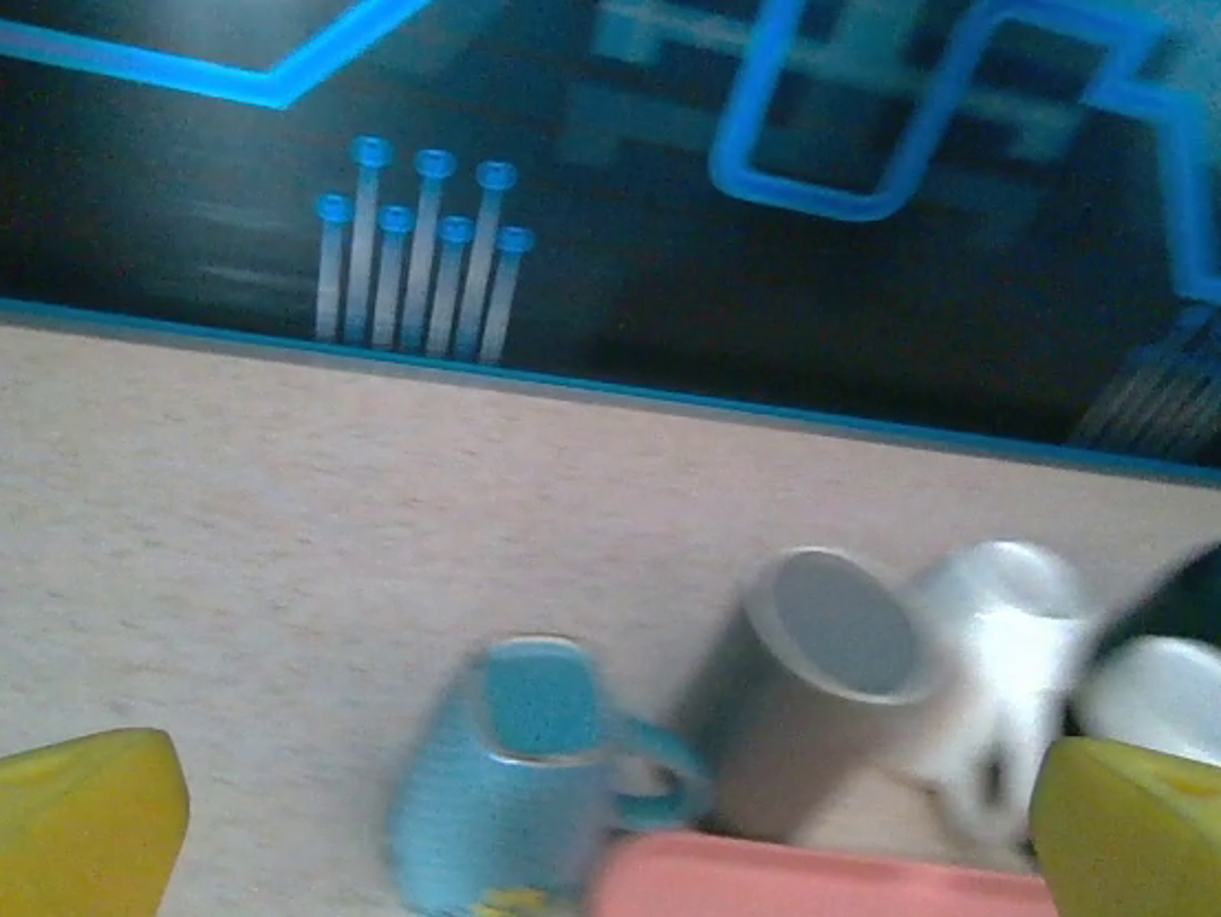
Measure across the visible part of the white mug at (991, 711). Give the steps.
Real size ≈ 13.6 cm
Edges: (980, 840), (1007, 542)
Size in the image = √((1007 - 980)² + (840 - 542)²) = 299 px
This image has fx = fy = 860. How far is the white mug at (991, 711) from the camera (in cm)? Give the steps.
Distance from the camera = focal length · real size / size in the image = 860 · 13.6 / 299 = 39.1 cm
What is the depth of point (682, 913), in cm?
33.6
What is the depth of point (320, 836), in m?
0.327
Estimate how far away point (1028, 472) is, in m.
0.657
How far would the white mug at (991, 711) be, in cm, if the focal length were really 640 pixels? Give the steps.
Distance from the camera = focal length · real size / size in the image = 640 · 13.6 / 299 = 29.1 cm
